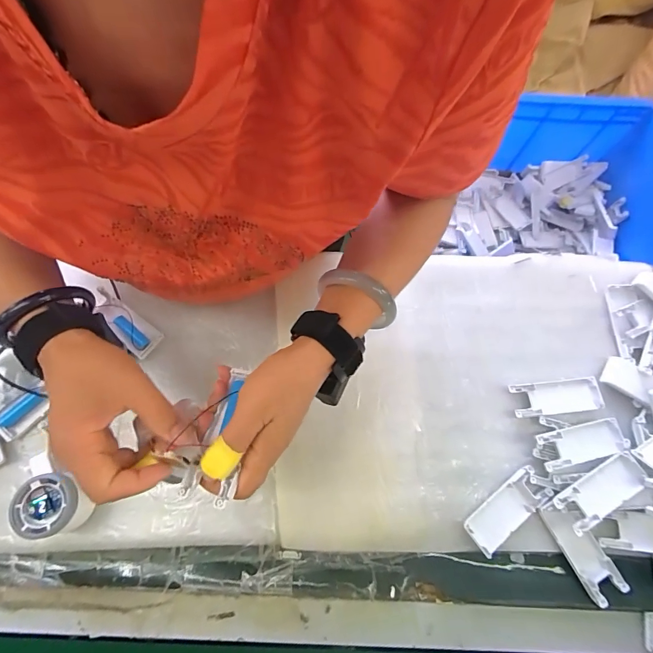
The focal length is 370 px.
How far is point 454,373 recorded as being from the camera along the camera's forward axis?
1.525 feet

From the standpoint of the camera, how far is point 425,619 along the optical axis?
397 millimetres

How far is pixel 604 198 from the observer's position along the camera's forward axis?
76.0 cm

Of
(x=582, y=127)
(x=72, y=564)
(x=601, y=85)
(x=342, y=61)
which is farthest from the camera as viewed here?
(x=601, y=85)

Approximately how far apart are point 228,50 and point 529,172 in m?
0.839

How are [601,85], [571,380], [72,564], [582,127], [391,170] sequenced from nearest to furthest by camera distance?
[391,170]
[72,564]
[571,380]
[582,127]
[601,85]

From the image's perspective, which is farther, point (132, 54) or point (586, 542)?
point (586, 542)

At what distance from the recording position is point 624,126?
0.717 meters

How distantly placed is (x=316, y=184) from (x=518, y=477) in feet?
1.321

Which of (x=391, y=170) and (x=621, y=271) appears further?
(x=621, y=271)

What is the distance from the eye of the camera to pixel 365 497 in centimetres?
41.1

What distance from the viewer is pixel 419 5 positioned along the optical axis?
148 mm

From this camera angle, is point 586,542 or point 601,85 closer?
point 586,542

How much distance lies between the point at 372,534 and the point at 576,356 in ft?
1.103

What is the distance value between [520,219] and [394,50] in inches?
29.47

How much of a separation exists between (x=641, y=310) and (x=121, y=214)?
59.4 centimetres

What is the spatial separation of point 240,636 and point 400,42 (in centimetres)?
51.0

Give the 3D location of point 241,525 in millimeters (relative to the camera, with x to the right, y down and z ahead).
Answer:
(-93, 219, 408)

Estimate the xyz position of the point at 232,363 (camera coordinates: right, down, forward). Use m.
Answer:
(-0.119, 0.046, 0.470)

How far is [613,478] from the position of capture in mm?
416

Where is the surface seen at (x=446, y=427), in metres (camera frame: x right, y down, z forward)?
(0.144, 0.121, 0.444)

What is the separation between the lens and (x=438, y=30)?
0.505 ft

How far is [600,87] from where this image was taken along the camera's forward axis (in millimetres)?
1306
